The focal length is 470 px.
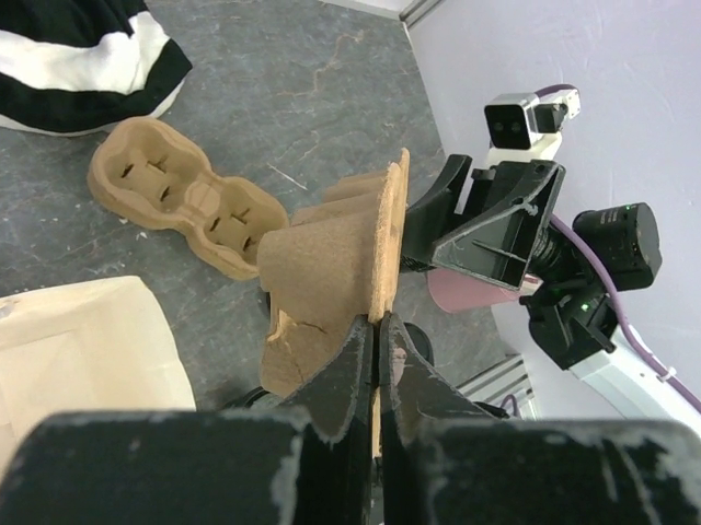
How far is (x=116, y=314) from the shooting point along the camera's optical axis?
0.277 meters

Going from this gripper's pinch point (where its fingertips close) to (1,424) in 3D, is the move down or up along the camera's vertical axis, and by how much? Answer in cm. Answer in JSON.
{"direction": "down", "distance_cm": 12.8}

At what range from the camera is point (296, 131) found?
0.723 metres

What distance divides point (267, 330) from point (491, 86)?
61.2cm

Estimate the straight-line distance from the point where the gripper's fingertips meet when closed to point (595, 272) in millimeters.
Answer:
320

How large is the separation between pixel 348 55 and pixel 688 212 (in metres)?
0.603

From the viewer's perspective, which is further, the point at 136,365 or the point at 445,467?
the point at 136,365

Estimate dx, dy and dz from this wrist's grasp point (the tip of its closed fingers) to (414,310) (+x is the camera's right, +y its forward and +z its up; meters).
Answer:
(0.099, 0.635, -0.060)

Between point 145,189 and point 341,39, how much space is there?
0.472 m

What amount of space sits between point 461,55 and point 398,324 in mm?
903

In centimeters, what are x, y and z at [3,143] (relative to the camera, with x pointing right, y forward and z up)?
(-34.9, 50.0, 12.0)

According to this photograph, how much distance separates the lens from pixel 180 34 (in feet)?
2.114

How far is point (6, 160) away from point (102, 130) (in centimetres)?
9.6

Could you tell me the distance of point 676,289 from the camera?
0.692 meters

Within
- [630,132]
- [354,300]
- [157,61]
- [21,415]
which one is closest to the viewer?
[354,300]

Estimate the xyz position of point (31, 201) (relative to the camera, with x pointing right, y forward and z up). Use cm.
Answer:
(-32.4, 50.2, 6.2)

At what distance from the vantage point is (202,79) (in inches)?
25.52

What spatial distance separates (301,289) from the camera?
0.602ft

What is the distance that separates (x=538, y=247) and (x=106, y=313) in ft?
1.050

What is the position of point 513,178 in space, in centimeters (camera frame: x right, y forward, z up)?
(13.1, 37.3, 6.8)

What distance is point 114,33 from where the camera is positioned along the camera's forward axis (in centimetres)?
51.4

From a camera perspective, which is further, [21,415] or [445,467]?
[21,415]

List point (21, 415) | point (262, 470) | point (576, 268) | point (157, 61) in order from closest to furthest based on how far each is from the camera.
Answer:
point (262, 470) → point (576, 268) → point (21, 415) → point (157, 61)

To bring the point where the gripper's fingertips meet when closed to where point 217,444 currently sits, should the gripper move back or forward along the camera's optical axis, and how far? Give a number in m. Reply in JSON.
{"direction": "back", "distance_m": 0.116}

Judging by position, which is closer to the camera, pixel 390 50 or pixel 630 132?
pixel 630 132

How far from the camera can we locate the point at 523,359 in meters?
0.925

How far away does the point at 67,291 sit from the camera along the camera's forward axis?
263mm
